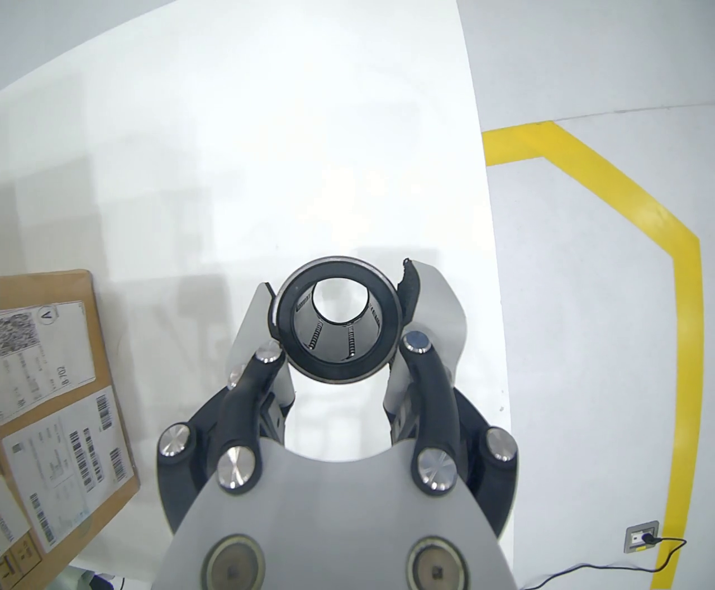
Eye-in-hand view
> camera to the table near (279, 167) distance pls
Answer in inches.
8.2 in
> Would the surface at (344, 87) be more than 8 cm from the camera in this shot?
yes
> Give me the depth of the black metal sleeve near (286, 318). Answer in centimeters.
10.6 cm
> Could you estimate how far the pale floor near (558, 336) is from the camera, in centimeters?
75.7 cm
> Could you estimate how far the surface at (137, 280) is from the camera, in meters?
0.235 m
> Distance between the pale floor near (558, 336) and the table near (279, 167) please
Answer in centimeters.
90.6 cm
